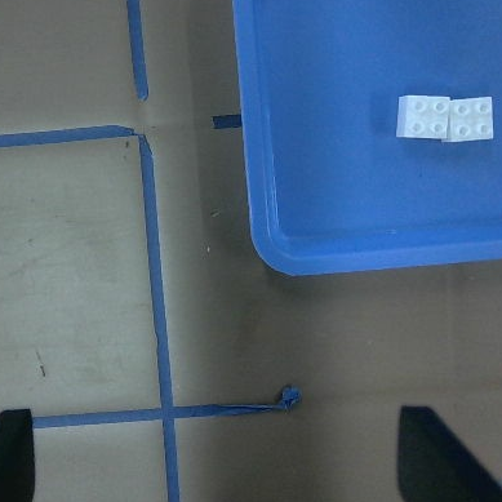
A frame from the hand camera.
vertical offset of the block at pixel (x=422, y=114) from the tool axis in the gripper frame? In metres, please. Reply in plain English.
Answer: In the gripper frame, the vertical correction needed to align with the block at pixel (x=422, y=114) is 0.089 m up.
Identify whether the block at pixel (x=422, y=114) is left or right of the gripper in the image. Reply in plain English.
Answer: Compared with the jaws, the block at pixel (x=422, y=114) is off to the right.
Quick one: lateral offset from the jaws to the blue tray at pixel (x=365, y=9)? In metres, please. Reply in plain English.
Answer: Measured left/right from the fingertips, the blue tray at pixel (x=365, y=9) sits 0.137 m to the right.
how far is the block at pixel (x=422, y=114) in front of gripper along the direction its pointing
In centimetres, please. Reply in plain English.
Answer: Projected onto the approach axis, the distance from the fingertips to the block at pixel (x=422, y=114) comes to 31.0 cm.
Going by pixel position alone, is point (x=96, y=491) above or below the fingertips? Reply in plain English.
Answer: Point (x=96, y=491) appears below the fingertips in the image.
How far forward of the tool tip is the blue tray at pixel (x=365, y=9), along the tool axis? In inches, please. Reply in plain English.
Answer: Looking down the gripper's axis, the fingertips are behind the blue tray at pixel (x=365, y=9) by 13.1 in.
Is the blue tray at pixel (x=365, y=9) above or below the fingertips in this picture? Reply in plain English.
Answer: The blue tray at pixel (x=365, y=9) appears above the fingertips in the picture.
